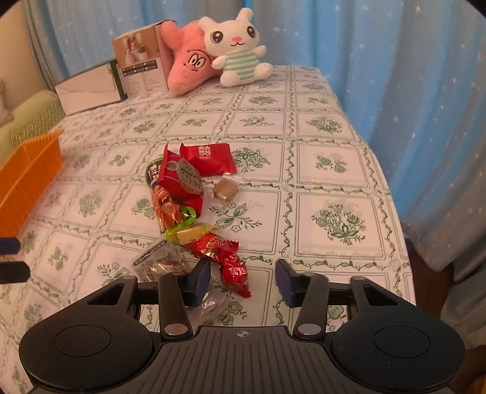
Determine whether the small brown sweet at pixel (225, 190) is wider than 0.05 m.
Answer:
no
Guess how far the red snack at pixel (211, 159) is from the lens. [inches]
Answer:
It's about 9.9 in away.
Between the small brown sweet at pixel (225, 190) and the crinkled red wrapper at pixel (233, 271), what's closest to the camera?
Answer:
The crinkled red wrapper is the nearer one.
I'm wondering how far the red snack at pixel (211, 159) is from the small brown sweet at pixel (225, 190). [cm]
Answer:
It's about 4.6 cm.
